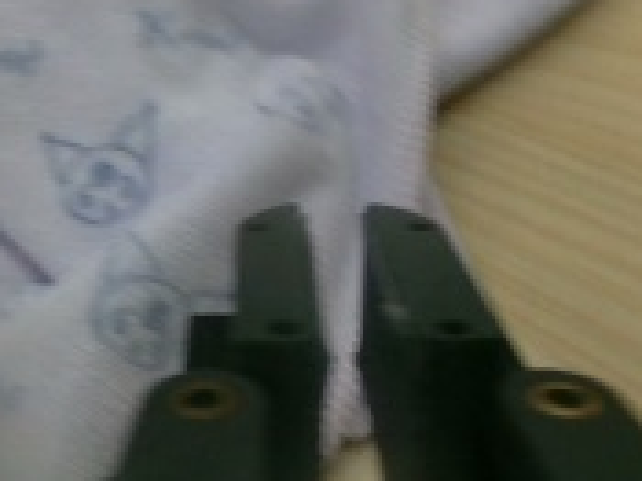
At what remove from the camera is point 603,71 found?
223 mm

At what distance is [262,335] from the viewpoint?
0.078 meters

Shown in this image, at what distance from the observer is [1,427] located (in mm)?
136

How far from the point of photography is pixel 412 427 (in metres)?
0.081

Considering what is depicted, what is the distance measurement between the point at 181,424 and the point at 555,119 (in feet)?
0.564

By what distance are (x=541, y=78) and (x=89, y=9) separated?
0.122 meters

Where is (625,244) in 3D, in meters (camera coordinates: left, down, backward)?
(-0.071, 0.001, -0.191)

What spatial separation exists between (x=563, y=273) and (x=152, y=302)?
0.098 metres

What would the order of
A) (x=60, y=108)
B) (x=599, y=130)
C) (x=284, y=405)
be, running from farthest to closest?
(x=599, y=130) > (x=60, y=108) > (x=284, y=405)

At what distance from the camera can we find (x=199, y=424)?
67 mm

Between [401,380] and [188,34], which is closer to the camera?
[401,380]

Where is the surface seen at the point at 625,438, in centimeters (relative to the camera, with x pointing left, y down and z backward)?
(-2.5, 1.6, -6.8)

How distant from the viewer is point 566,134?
211 mm

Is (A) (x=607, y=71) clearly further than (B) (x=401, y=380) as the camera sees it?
Yes

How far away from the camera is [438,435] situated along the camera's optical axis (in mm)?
80

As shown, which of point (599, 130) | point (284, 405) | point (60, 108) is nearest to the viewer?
point (284, 405)

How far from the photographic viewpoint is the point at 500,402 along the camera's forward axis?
0.076 m

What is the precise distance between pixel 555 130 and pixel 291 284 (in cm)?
14.3

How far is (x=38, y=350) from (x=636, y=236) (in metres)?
0.137

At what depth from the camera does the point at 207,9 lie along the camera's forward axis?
0.615 ft

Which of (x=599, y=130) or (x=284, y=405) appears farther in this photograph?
(x=599, y=130)

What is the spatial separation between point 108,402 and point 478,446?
7.4cm

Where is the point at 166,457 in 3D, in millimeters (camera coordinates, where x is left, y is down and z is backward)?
(12, 17, -62)
